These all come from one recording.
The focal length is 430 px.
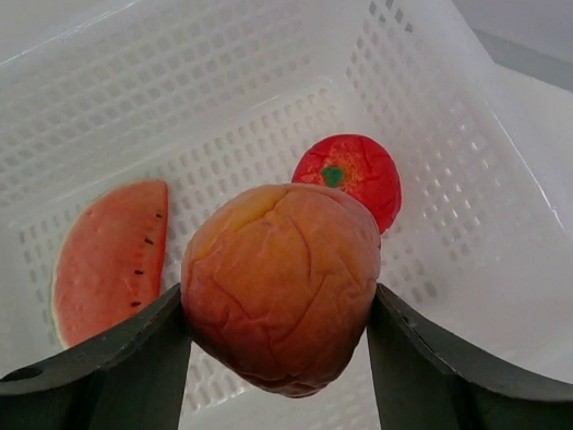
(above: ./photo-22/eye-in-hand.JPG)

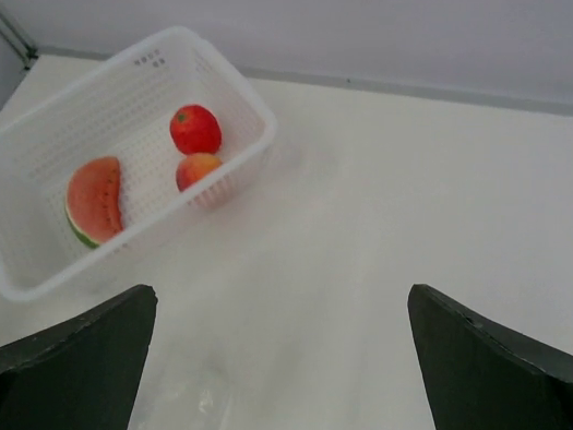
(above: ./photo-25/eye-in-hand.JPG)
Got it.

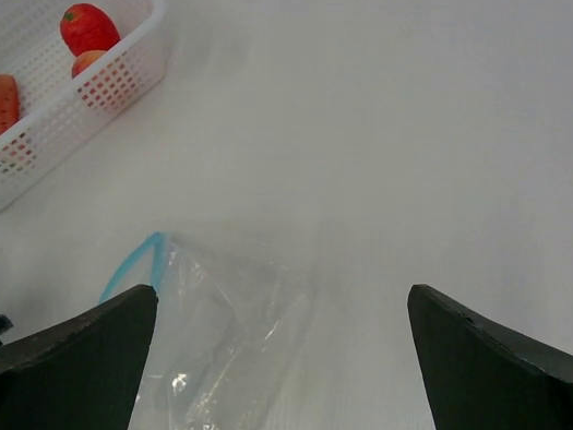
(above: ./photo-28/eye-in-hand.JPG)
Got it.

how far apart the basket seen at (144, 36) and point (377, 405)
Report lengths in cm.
43.2 cm
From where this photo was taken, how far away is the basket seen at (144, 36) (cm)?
45.7 cm
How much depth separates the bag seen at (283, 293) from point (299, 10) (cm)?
15.1 cm
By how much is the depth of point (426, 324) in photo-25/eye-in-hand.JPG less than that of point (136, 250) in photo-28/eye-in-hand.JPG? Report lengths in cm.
33.1 cm
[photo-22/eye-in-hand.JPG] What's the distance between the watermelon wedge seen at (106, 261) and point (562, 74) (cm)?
33.5 cm
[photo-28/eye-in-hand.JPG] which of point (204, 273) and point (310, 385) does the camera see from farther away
Point (204, 273)
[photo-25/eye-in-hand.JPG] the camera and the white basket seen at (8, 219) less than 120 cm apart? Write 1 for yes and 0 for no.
1
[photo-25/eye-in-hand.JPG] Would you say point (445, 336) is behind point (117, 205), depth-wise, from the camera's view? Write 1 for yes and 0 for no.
0
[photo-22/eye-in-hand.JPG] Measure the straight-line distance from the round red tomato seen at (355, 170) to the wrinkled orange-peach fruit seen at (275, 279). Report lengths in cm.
12.7 cm
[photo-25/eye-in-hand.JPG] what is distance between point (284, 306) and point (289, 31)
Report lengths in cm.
37.3 cm
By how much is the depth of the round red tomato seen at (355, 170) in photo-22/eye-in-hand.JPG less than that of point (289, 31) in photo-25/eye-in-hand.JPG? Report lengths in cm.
37.1 cm
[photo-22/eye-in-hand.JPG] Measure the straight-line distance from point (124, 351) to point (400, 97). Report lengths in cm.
22.4 cm
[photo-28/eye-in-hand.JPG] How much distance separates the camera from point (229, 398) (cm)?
38.6 cm
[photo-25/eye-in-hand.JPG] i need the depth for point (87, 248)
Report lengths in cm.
55.8 cm
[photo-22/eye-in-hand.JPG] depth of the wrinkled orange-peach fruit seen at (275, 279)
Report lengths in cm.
11.1 cm
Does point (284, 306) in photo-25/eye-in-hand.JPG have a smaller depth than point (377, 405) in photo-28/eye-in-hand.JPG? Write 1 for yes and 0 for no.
0
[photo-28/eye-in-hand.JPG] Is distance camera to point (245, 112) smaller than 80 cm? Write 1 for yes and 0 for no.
1
